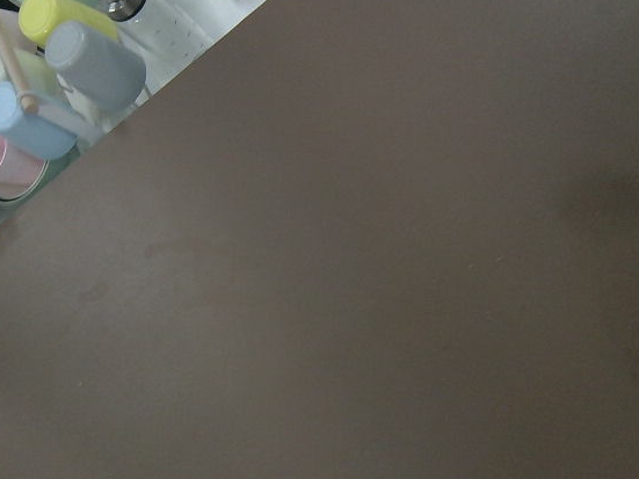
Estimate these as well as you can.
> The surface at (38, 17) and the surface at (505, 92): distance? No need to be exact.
0.47 m
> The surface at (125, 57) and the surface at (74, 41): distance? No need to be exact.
0.06 m
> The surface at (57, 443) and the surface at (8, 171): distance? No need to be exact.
0.33 m
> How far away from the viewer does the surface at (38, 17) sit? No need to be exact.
0.56 m
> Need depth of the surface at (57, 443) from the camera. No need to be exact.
0.52 m
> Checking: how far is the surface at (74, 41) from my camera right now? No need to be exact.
0.53 m
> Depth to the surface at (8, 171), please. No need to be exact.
0.64 m
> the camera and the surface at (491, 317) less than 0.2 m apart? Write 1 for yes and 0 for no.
0
